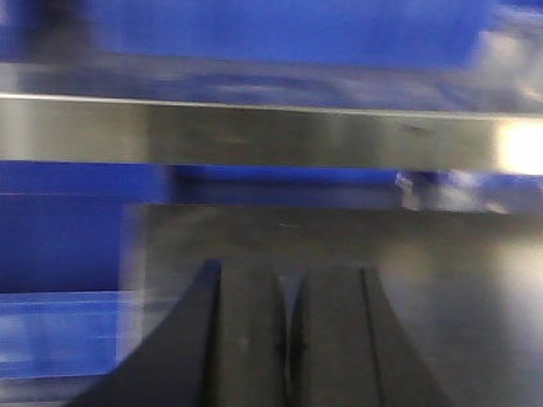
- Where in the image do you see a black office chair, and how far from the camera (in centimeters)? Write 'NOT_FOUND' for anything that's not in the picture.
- NOT_FOUND
